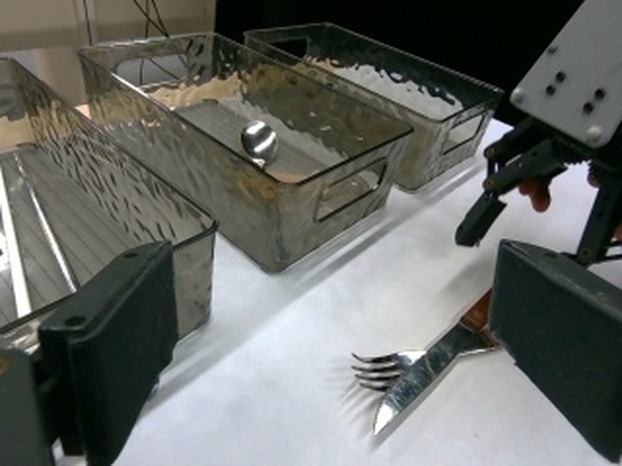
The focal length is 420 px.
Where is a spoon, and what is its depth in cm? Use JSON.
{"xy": [259, 138], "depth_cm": 39.7}
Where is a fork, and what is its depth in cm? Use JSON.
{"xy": [380, 369], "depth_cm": 24.9}
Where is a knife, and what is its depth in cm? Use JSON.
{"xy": [469, 338], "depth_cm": 27.1}
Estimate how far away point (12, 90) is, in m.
0.341
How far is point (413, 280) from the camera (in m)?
0.315
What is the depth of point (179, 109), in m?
0.467
